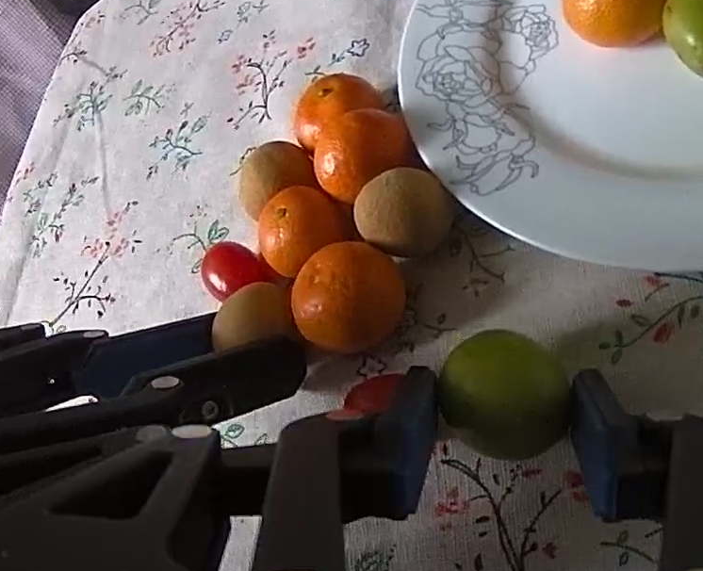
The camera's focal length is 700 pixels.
Q1. What's the distance from my viewpoint to the point at (526, 131)? Round it.
A1. The camera's distance to the point at (526, 131) comes out to 20 centimeters.

Q2. Give the pixel coordinates of a green fruit.
A2. (506, 392)

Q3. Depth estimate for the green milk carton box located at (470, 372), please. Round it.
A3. I can't find the green milk carton box in this picture.

Q4. The point at (639, 559) — depth? Round it.
A4. In this image, the depth of the point at (639, 559) is roughly 14 centimeters.

